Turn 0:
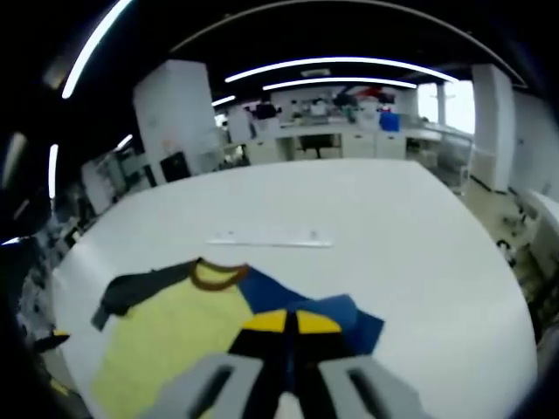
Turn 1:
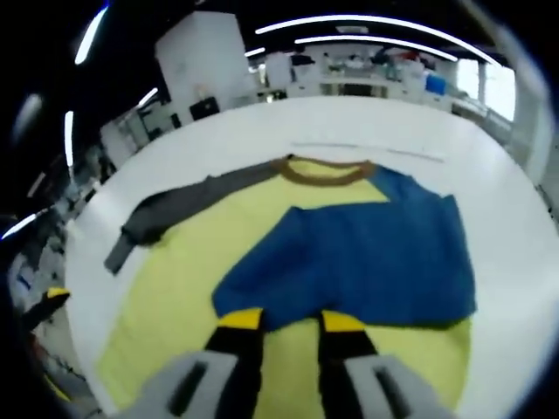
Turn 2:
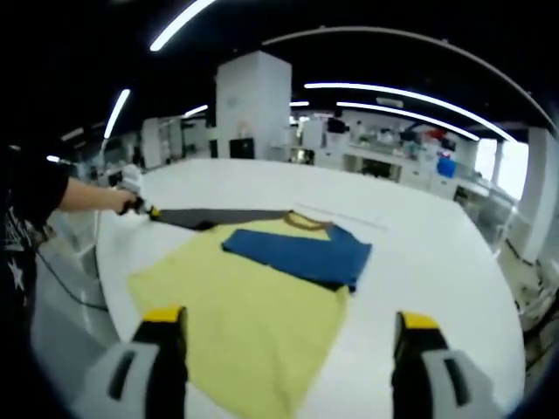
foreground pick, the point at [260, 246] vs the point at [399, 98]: The point at [260, 246].
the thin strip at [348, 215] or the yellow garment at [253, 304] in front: The yellow garment.
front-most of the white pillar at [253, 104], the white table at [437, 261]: The white table.
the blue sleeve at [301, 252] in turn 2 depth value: 0.36 m.
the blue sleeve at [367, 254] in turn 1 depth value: 0.14 m.
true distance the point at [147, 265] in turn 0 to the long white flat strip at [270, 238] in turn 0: 0.35 m.
